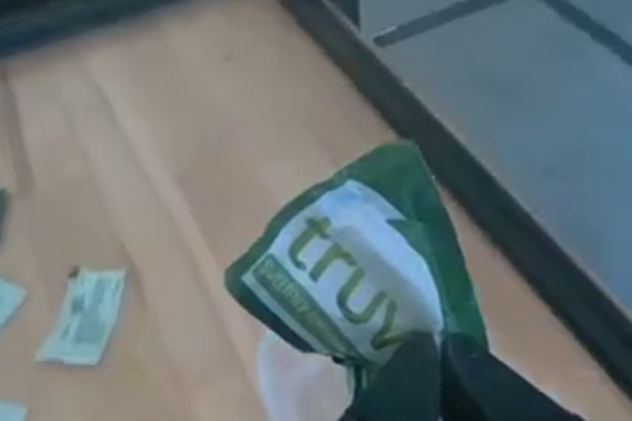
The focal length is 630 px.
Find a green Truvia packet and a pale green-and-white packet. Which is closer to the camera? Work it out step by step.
Green Truvia packet: pixel (348, 277), depth ≈ 10.0 cm
Pale green-and-white packet: pixel (78, 340), depth ≈ 33.3 cm
Comparison: 10.0 < 33.3
Closer to the camera: green Truvia packet
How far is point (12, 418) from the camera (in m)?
0.308
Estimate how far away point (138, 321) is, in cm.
34.0
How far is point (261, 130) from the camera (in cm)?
43.1
